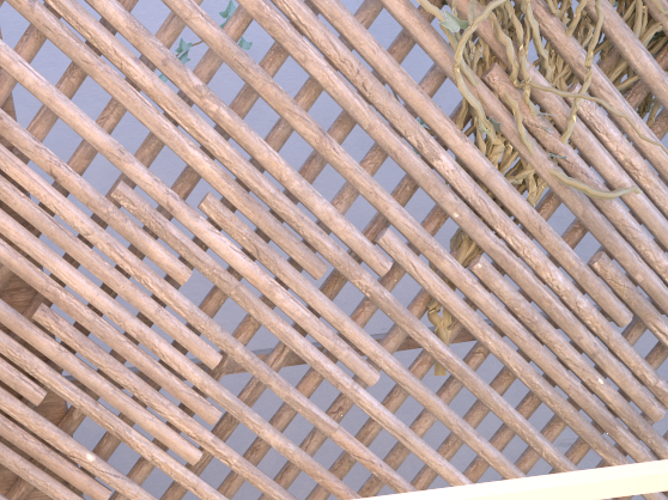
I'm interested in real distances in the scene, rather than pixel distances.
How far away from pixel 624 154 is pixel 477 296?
0.36 m

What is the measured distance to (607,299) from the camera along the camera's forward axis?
199 cm

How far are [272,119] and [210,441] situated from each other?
5.39 ft

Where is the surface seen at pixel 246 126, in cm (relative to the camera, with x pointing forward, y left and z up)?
(178, 15, 19)

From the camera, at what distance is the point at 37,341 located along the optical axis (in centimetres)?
169

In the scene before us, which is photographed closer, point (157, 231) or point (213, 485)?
point (157, 231)

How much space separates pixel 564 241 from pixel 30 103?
177cm

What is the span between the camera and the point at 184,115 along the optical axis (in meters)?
1.75

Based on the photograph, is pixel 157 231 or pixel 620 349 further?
pixel 620 349

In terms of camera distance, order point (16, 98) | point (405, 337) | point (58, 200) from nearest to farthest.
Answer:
point (58, 200) → point (405, 337) → point (16, 98)

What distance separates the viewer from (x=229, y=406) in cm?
179

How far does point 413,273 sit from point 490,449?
1.22ft

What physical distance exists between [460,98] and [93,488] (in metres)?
2.01

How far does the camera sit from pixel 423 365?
195 centimetres

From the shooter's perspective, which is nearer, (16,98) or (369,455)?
(369,455)

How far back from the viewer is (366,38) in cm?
183

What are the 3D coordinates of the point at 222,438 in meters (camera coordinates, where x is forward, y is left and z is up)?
(1.85, 0.21, -0.34)

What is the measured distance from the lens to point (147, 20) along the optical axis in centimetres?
319

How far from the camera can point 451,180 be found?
1.89 meters

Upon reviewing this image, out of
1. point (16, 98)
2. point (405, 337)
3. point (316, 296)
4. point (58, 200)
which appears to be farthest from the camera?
point (16, 98)

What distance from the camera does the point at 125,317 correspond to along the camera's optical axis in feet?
5.67

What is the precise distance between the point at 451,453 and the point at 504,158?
0.54 meters

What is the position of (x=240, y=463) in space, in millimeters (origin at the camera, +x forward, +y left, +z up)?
(1796, 170, -374)
